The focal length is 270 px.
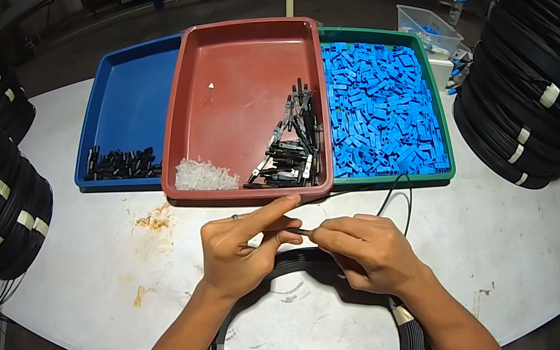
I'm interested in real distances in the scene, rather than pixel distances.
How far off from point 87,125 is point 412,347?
67.6cm

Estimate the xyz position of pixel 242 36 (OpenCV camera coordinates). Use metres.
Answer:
(-0.079, -0.288, 0.514)

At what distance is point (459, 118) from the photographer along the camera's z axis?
504mm

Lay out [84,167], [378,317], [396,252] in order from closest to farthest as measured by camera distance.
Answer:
[396,252] → [378,317] → [84,167]

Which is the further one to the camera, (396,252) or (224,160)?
(224,160)

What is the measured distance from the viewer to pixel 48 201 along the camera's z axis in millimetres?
423

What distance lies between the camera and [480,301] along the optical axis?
295 millimetres

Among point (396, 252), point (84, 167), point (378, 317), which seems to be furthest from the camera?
point (84, 167)

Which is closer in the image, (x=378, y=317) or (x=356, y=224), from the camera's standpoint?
(x=356, y=224)

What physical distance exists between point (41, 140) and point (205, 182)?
58.2 centimetres

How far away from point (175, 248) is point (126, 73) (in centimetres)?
41.0

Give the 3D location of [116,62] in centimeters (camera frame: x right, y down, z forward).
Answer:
(-39.1, -27.0, 52.7)

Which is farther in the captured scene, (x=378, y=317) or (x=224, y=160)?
(x=224, y=160)

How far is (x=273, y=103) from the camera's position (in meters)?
0.477

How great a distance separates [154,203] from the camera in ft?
1.417

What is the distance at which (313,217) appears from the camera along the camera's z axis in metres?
0.409

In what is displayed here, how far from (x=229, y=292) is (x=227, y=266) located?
0.114ft

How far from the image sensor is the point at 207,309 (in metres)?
0.257

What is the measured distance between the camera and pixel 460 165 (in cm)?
44.6

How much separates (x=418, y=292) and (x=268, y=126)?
346 millimetres

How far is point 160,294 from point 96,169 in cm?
29.1

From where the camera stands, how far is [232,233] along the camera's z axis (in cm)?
23.5

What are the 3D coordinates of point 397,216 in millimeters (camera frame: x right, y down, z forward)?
(185, 65, 397)
